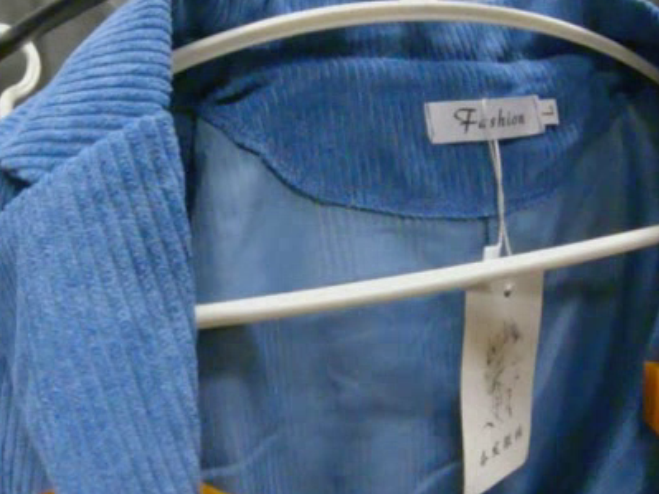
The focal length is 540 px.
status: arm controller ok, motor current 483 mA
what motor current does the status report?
483 mA
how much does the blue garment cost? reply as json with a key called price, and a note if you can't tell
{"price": null, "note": "can't tell the price from this photo"}
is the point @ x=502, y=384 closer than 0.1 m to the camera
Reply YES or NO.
NO
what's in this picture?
a close-up of a blue corduroy garment on a white hanger, with a neck label and a paper tag hanging from a string, plus bits of orange at the edges.
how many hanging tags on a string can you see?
just one
